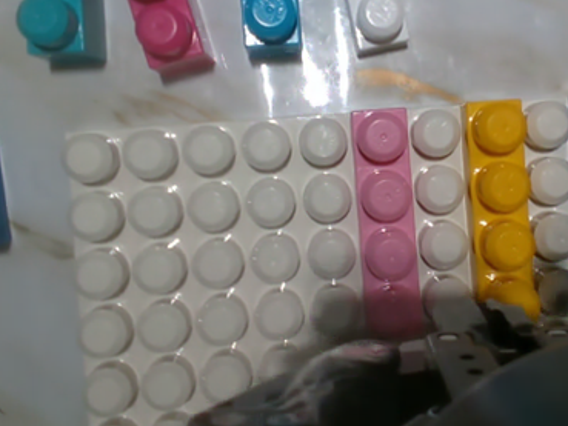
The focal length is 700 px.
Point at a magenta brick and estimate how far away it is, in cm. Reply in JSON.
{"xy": [388, 254], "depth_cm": 38.5}
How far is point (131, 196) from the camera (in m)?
0.387
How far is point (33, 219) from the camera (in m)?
0.413
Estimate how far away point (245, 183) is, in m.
0.395
